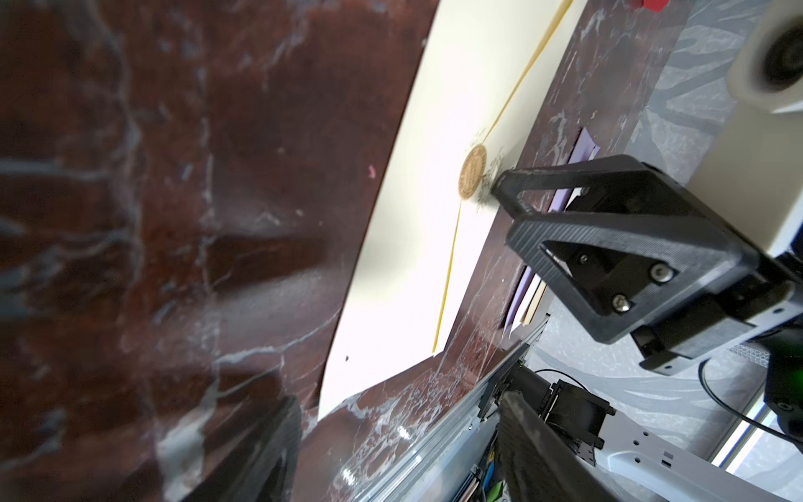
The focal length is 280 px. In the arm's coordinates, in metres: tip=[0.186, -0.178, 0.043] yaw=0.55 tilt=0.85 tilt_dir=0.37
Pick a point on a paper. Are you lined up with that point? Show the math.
Paper: pixel (481, 86)
Where the gripper would land, going straight down: (339, 351)
Offset right in the picture ≈ 0.084 m
Offset up in the picture ≈ 0.082 m
Picture right, in the arm's axes = (cos(yaw), sin(yaw)) = (cos(0.55), sin(0.55)) = (0.853, 0.523)
Picture up, in the arm's axes = (-sin(yaw), cos(yaw)) = (-0.523, 0.853)
Move = offset right · picture right + offset up · picture up = 0.084 · (0.853, 0.523) + 0.082 · (-0.523, 0.853) = (0.029, 0.114) m
Target = tip + move = (0.186, -0.178) + (0.029, 0.114) = (0.215, -0.064) m
Distance to move = √(0.029² + 0.114²) = 0.118 m
Lined up (within 0.02 m)? 0.118 ≥ 0.02, so no
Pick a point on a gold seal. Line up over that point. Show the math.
Gold seal: pixel (472, 170)
Where the gripper would land, going straight down: (339, 351)
Offset right in the picture ≈ 0.087 m
Offset up in the picture ≈ 0.048 m
Picture right, in the arm's axes = (cos(yaw), sin(yaw)) = (cos(0.55), sin(0.55)) = (0.853, 0.523)
Picture up, in the arm's axes = (-sin(yaw), cos(yaw)) = (-0.523, 0.853)
Move = offset right · picture right + offset up · picture up = 0.087 · (0.853, 0.523) + 0.048 · (-0.523, 0.853) = (0.049, 0.086) m
Target = tip + move = (0.186, -0.178) + (0.049, 0.086) = (0.235, -0.092) m
Distance to move = √(0.049² + 0.086²) = 0.099 m
Already lined up (within 0.02 m)? 0.099 ≥ 0.02, so no
